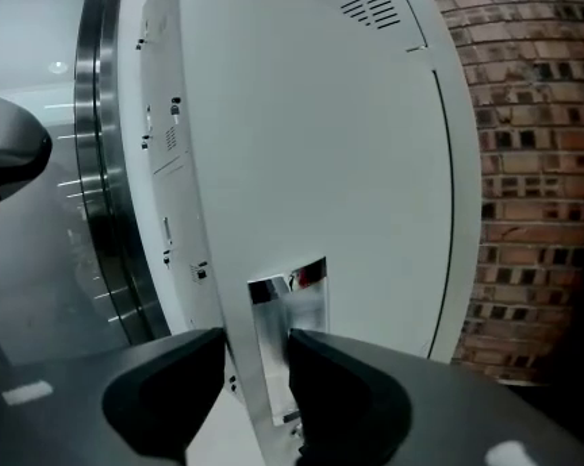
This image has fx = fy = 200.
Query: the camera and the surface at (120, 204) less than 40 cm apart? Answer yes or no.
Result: no
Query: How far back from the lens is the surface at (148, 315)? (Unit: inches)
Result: Close to 27.0 in.
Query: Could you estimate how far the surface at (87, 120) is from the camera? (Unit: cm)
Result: Maybe 50.6 cm.
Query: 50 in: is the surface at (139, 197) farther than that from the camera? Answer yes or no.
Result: no
